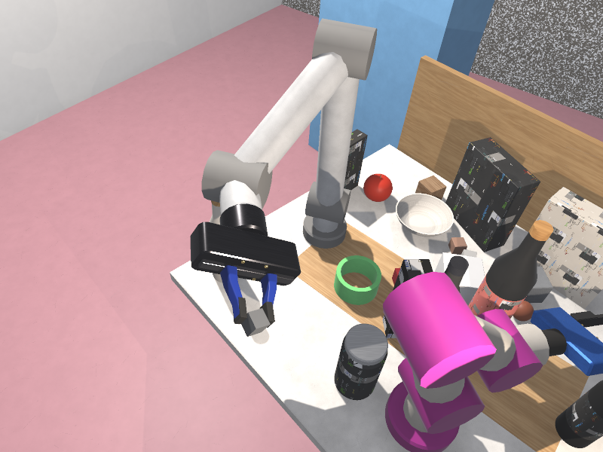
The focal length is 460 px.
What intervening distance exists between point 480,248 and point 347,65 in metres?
0.61

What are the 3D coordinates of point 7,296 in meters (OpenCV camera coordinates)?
(-1.283, 0.307, 2.025)

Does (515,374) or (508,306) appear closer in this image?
(515,374)

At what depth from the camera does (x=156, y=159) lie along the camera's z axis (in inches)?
106.65

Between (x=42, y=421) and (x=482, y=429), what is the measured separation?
1564 mm

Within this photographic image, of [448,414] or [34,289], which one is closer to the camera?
[448,414]

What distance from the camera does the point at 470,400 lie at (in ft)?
2.18

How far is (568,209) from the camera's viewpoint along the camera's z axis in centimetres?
92.1

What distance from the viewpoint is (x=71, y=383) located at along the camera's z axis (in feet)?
5.84

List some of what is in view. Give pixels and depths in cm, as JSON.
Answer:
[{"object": "ball", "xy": [524, 312], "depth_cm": 93.7}, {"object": "cube", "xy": [457, 245], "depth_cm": 106.2}, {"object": "box", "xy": [490, 193], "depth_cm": 101.9}, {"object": "bottle", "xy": [512, 274], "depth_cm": 78.4}]

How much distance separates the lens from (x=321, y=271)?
3.359 ft

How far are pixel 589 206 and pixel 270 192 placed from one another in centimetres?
180.9

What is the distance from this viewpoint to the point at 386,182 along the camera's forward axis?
3.754 ft

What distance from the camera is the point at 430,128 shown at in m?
1.31

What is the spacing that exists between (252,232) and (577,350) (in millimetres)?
571

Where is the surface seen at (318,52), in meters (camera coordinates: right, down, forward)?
(0.025, -0.260, 0.696)

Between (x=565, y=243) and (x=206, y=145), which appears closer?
(x=565, y=243)

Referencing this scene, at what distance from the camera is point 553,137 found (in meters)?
1.06
